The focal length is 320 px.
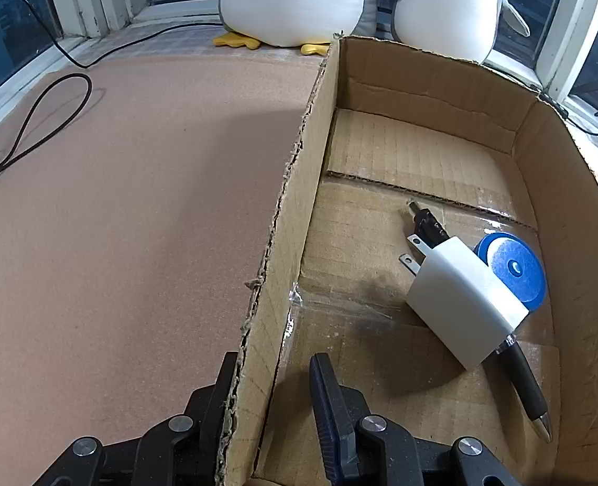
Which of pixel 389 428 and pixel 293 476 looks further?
pixel 293 476

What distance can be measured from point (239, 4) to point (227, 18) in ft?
0.085

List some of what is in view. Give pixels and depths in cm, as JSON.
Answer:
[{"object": "shallow brown cardboard box", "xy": [379, 165], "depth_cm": 19.5}, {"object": "black pen", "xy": [525, 385], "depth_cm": 10.9}, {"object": "round blue tape measure", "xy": [512, 270], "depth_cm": 14.5}, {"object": "white plug-in wall charger", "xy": [463, 301], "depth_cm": 11.2}]

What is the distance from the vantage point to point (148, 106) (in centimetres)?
24.0

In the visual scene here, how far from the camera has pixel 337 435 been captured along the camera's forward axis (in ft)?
0.237

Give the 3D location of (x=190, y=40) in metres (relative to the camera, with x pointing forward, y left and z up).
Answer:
(0.337, 0.131, 0.264)

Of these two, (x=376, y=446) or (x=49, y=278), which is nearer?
(x=376, y=446)

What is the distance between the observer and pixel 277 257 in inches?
3.92

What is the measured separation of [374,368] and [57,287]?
6.80 inches

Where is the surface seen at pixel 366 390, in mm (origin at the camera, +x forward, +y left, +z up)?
(121, -29, -60)

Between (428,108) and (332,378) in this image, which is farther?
(428,108)

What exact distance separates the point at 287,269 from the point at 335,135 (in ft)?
0.411

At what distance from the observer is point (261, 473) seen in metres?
0.101

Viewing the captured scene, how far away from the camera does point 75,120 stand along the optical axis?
0.235 meters

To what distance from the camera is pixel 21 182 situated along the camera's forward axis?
0.192 meters

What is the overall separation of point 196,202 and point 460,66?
0.673 feet

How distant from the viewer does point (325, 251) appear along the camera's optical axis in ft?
0.526

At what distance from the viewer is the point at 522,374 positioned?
0.368 feet
